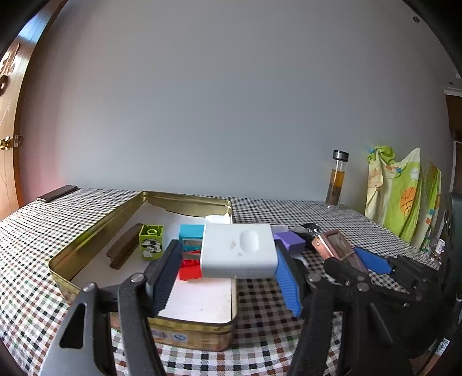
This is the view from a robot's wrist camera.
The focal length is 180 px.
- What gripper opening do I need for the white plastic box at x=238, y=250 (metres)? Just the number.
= 0.046
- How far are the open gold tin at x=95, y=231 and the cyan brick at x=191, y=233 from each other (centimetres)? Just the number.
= 14.2
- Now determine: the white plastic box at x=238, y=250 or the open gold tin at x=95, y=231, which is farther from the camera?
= open gold tin
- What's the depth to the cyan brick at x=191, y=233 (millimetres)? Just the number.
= 248
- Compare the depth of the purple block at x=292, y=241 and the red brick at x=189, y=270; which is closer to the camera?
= red brick
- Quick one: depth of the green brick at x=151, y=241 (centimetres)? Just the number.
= 20.6
